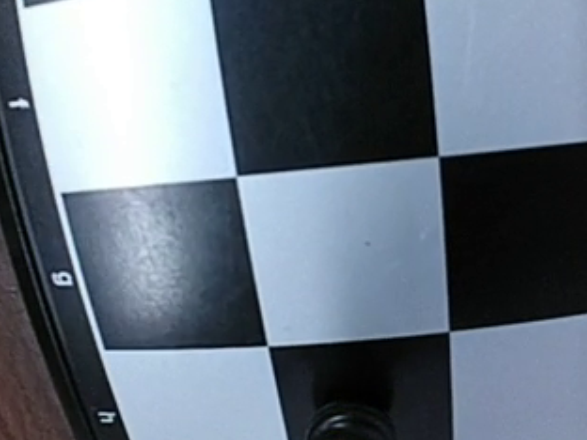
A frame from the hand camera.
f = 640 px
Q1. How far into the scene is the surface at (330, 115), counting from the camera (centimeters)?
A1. 9.4

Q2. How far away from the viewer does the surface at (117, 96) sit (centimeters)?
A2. 9.7

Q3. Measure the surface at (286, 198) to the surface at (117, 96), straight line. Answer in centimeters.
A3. 3.1

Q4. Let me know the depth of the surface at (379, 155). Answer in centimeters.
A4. 9.6

